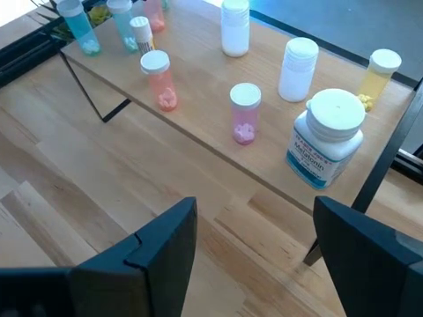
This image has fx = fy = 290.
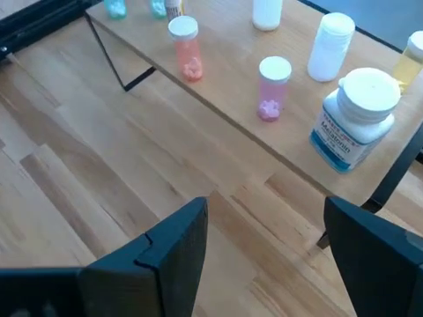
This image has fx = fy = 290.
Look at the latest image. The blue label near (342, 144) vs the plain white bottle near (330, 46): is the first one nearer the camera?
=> Yes.
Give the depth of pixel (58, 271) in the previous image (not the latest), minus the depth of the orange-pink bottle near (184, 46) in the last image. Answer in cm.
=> -23.2 cm.
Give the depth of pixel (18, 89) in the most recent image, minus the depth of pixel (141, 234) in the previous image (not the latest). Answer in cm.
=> 45.1 cm.
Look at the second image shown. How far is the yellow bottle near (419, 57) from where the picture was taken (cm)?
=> 23.6 cm.
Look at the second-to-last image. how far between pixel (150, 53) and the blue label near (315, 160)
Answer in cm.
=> 18.0 cm.
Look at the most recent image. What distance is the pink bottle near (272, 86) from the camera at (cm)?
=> 23.1 cm.
